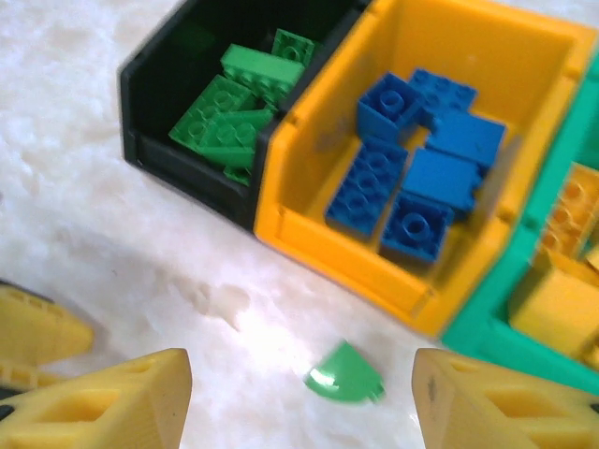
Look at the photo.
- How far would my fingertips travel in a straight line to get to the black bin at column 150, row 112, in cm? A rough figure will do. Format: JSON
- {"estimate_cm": 23}
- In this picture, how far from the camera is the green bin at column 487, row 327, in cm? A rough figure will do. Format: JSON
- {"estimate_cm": 18}
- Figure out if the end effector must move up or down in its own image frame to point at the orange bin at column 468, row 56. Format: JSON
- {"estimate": "up"}
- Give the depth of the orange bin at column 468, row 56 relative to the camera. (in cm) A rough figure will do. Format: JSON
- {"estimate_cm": 24}
